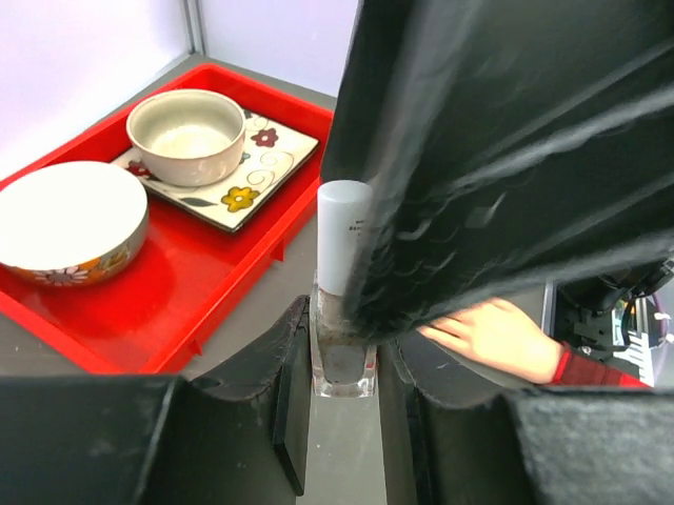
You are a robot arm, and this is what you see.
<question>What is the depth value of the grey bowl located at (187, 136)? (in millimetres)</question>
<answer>approx. 575 mm</answer>
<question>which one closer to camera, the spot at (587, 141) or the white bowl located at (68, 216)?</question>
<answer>the spot at (587, 141)</answer>
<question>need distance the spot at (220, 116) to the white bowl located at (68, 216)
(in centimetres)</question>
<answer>approx. 23.6 cm</answer>
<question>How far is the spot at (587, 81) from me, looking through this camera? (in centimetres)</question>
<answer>approx. 5.7 cm</answer>
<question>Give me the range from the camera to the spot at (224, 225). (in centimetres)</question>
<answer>approx. 48.9 cm</answer>
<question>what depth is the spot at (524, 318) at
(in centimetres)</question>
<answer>approx. 45.9 cm</answer>
